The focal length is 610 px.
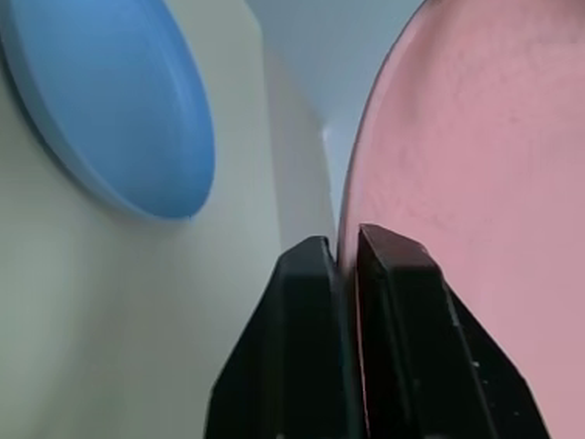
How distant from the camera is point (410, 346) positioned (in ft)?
0.22

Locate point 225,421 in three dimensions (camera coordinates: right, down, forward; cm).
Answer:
(-0.7, 2.1, 6.4)

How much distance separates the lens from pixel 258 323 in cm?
7.3

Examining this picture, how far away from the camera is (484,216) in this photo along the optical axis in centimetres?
13.4

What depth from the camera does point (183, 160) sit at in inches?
16.76

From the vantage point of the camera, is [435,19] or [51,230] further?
[51,230]

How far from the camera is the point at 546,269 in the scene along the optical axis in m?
0.14

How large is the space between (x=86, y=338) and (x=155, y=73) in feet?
0.70

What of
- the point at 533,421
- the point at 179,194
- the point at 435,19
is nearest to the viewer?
the point at 533,421

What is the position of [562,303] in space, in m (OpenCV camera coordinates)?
(0.059, 0.018, 0.135)

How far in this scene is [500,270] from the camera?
0.13m

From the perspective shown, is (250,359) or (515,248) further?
(515,248)

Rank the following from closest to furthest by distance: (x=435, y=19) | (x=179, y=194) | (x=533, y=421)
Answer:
(x=533, y=421), (x=435, y=19), (x=179, y=194)

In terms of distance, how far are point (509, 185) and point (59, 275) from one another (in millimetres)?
219

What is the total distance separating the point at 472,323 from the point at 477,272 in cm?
6.0

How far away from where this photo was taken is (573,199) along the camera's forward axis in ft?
0.47

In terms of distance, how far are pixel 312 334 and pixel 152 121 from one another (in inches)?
14.18

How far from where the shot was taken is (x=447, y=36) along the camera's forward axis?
128 millimetres

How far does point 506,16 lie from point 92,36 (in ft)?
0.98

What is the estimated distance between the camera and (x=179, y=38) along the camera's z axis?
46.5 cm

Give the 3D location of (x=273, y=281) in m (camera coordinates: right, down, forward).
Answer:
(-0.002, 0.008, 0.077)

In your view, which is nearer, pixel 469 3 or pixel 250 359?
pixel 250 359

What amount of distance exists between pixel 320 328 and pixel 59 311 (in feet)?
0.78
